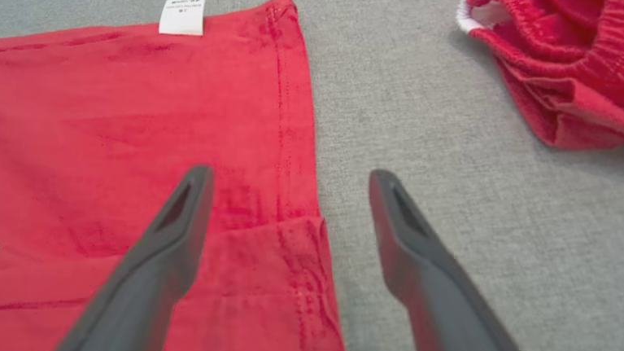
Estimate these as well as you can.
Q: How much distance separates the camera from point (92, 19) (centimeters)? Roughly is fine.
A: Around 26 centimeters
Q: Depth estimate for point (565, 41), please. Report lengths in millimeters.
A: Around 199 millimeters
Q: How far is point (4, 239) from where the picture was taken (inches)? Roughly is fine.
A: Around 7 inches
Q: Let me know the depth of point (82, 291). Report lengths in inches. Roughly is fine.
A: Around 6 inches
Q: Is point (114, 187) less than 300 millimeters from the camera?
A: Yes
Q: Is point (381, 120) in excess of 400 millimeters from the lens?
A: No
